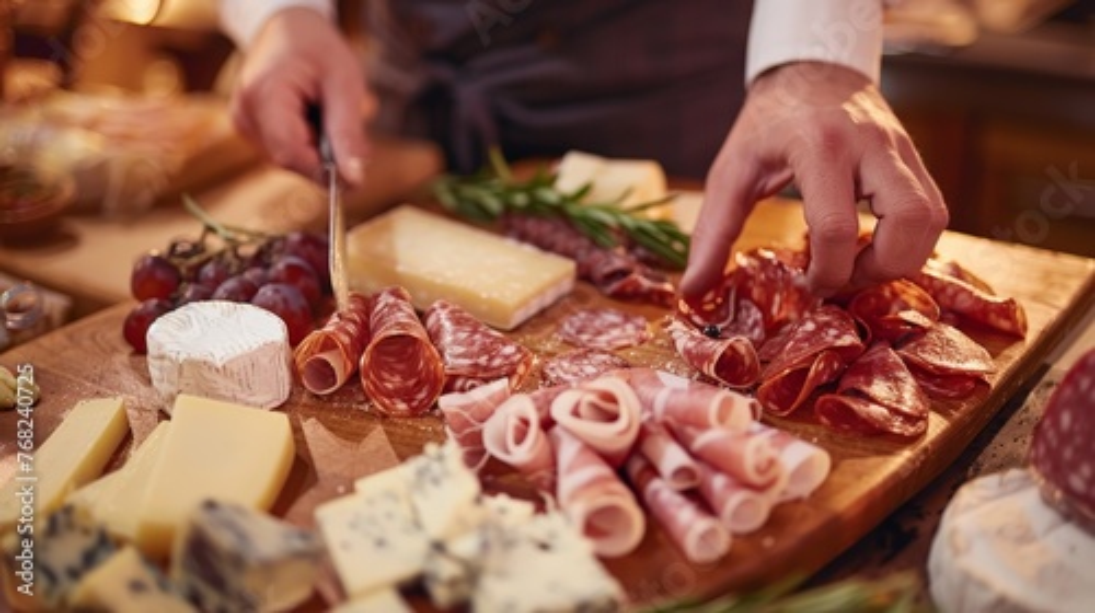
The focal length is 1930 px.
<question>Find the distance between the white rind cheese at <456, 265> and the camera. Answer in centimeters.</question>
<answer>Close to 108cm.</answer>
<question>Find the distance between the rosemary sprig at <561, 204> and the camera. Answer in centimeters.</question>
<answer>Close to 116cm.</answer>
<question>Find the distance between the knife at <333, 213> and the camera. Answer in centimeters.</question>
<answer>Close to 106cm.</answer>
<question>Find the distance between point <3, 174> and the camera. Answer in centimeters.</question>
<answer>Close to 124cm.</answer>
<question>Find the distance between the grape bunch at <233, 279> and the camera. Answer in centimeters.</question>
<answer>Close to 104cm.</answer>
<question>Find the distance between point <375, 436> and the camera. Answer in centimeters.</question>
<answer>Close to 94cm.</answer>
